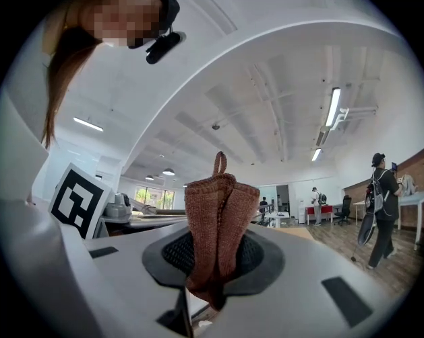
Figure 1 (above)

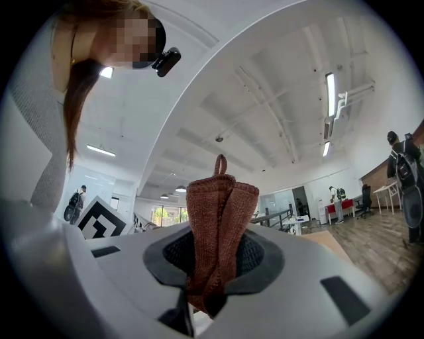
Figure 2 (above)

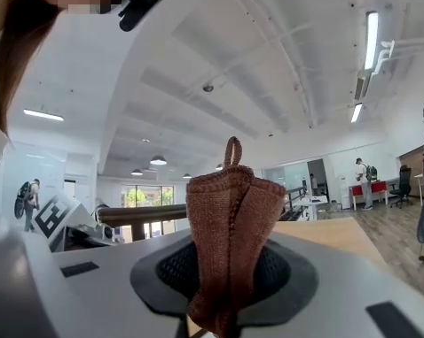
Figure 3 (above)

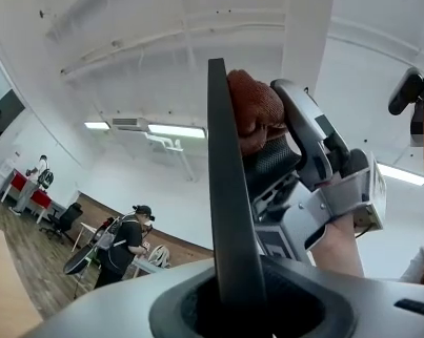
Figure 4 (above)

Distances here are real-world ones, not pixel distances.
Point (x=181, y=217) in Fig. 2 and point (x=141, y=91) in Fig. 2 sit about 8.6 meters from each other.
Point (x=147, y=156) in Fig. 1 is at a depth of 5.9 meters.
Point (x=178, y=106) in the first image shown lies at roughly 1.2 meters from the camera.
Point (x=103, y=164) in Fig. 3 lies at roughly 4.3 meters from the camera.
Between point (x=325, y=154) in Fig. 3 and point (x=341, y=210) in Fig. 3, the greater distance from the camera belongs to point (x=325, y=154) in Fig. 3.
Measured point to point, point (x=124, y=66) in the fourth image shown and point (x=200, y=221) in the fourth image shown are 3.5 meters apart.
